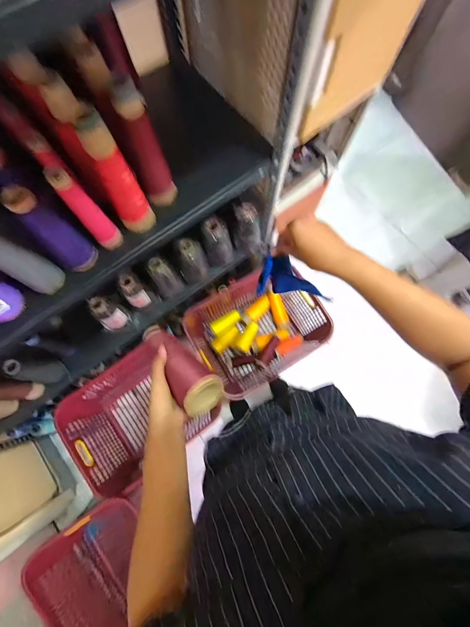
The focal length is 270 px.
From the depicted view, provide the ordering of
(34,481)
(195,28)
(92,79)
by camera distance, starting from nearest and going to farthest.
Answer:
1. (92,79)
2. (195,28)
3. (34,481)

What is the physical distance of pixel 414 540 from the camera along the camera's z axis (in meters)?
0.28

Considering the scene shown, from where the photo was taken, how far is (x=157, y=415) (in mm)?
412

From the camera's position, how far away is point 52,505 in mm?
1046

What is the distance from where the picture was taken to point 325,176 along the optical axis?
35.76 inches

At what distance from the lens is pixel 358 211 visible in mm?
1558

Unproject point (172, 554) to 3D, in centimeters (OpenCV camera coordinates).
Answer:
(-8.4, 32.2, 36.6)

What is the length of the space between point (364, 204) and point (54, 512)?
2.03 meters

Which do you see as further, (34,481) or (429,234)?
(429,234)

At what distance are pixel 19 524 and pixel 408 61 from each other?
2.68m

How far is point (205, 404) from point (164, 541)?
0.18 m

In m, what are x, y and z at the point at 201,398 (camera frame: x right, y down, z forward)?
(-0.052, 0.130, 0.420)

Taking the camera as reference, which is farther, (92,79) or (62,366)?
(62,366)

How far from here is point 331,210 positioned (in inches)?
63.97

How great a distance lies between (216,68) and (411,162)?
1.59 meters

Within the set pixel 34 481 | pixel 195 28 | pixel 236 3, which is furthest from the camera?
pixel 34 481

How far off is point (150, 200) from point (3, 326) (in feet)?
1.41

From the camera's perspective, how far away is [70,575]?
978 mm

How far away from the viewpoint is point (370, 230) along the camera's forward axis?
5.150 ft

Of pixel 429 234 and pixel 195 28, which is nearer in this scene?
pixel 195 28

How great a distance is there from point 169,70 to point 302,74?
0.34m

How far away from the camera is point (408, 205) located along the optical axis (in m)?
1.82

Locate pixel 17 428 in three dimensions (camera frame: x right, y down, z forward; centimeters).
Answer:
(-83.5, 44.1, 105.0)
